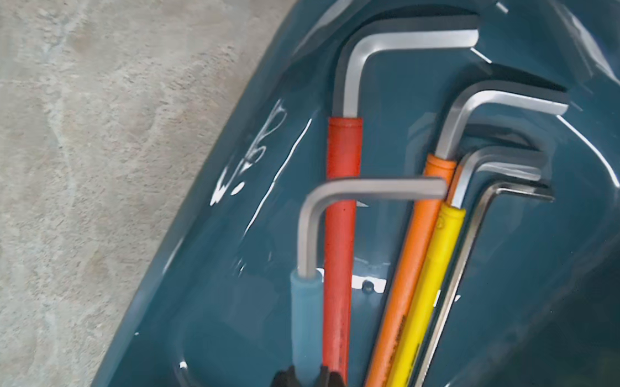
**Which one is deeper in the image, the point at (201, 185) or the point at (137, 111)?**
Of the point at (137, 111) and the point at (201, 185), the more distant from the viewpoint is the point at (137, 111).

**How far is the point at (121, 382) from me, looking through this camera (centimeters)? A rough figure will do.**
The camera's distance to the point at (121, 382) comes out to 15 centimetres.

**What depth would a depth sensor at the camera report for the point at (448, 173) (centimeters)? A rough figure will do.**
The depth of the point at (448, 173) is 15 centimetres.

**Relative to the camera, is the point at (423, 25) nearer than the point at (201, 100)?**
Yes

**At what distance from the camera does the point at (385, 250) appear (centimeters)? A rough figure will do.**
The point at (385, 250) appears at a camera distance of 17 centimetres.

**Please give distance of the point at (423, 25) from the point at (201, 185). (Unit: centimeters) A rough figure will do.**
The distance of the point at (423, 25) from the point at (201, 185) is about 9 centimetres.

